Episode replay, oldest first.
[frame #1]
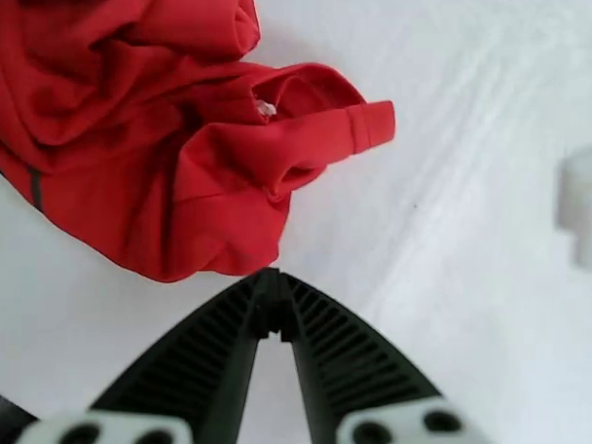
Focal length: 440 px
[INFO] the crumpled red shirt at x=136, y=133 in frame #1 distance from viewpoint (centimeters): 19.7
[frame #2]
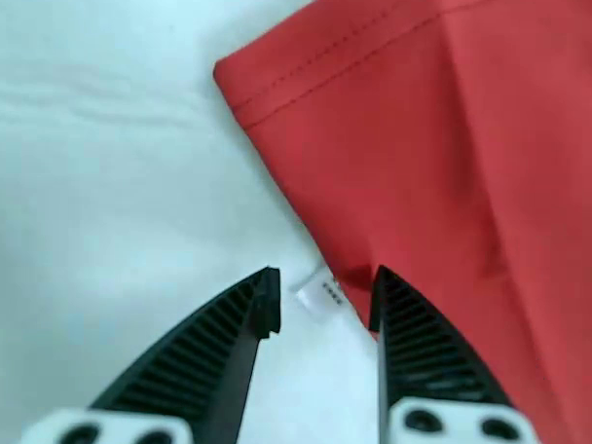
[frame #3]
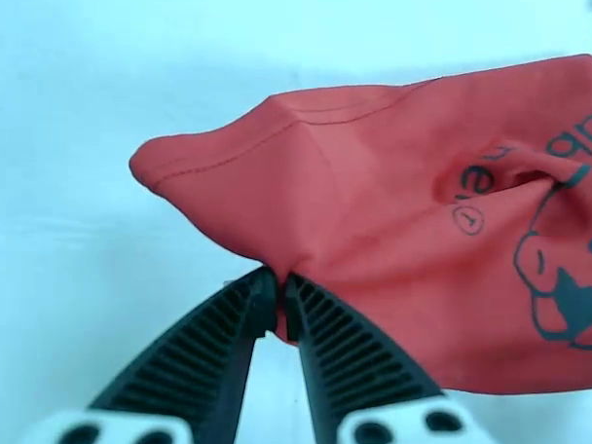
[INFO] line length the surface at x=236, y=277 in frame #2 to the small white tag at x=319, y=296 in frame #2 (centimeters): 2.7
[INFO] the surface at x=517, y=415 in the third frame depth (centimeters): 24.9
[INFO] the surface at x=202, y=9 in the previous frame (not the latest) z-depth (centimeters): 11.9
